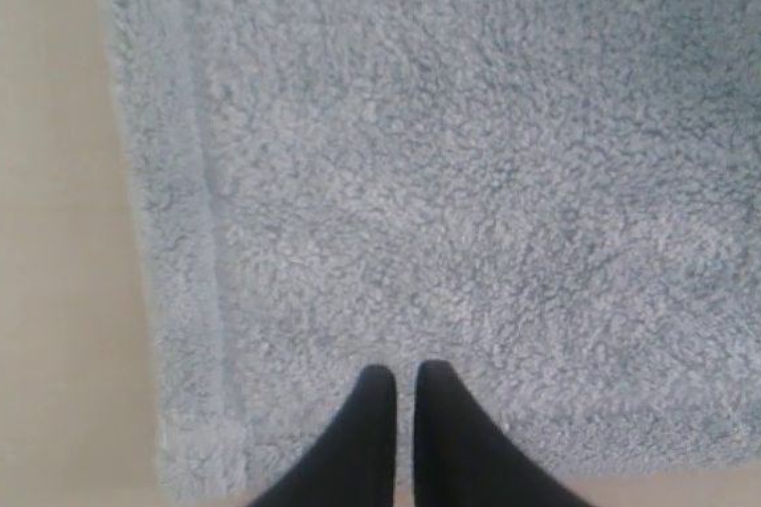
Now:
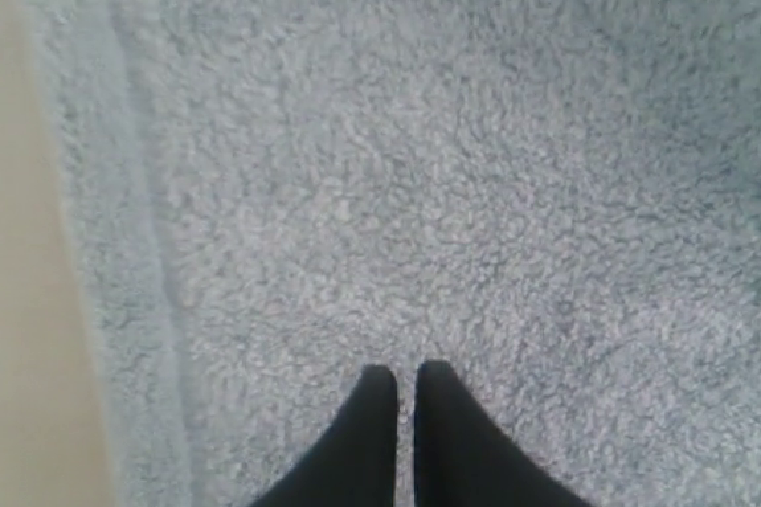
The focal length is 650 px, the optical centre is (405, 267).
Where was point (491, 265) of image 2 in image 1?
[505, 171]
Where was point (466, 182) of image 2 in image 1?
[486, 89]
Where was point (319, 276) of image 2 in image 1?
[346, 173]
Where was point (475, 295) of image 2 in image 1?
[488, 199]
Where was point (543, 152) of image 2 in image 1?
[560, 65]
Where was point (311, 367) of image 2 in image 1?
[335, 259]
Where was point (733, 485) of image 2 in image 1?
[713, 389]
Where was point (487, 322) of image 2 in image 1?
[498, 225]
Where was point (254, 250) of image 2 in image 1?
[288, 145]
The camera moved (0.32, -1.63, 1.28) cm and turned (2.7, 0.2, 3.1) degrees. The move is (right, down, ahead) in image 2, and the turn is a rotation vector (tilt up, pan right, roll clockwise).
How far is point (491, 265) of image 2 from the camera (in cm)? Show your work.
In image 1: (505, 171)
Lens distortion: small
With the camera's turn undone = (505, 171) rotated by (-2.7, -0.2, -3.1) degrees = (498, 197)
Parallax in y = 197 − 265 = -68 px
Pixels from centre = 197 − 267 = -70 px
Depth = (focal length × move down − pixels from centre × move ahead) / parallax = (650 × (-1.63) − (-70) × 1.28) / (-68) = (-1059.5 − (-89.6)) / (-68) = -969.9 / (-68) = 14.3 cm
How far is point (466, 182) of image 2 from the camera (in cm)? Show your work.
In image 1: (486, 89)
Lens distortion: small
With the camera's turn undone = (486, 89) rotated by (-2.7, -0.2, -3.1) degrees = (474, 118)
Parallax in y = 118 − 182 = -64 px
Pixels from centre = 118 − 267 = -149 px
Depth = (focal length × move down − pixels from centre × move ahead) / parallax = (650 × (-1.63) − (-149) × 1.28) / (-64) = (-1059.5 − (-190.72)) / (-64) = -868.78 / (-64) = 13.6 cm
